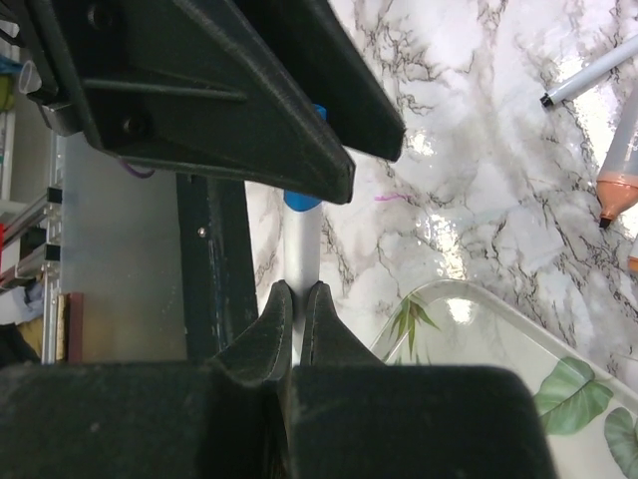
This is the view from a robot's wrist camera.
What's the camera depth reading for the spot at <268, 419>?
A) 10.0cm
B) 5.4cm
B) 5.4cm
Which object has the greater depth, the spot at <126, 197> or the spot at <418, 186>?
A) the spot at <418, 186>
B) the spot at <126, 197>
B) the spot at <126, 197>
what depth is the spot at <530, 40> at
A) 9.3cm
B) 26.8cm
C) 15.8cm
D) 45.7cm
B) 26.8cm
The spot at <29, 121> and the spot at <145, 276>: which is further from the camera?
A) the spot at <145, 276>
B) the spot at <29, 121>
B) the spot at <29, 121>
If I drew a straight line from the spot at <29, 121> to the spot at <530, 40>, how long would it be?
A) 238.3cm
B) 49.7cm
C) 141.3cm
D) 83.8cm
A) 238.3cm
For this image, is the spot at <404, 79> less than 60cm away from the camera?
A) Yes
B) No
A) Yes
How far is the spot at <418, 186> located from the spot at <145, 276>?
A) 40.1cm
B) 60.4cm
A) 40.1cm
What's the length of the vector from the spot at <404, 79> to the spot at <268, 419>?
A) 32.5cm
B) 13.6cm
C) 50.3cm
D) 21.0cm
A) 32.5cm
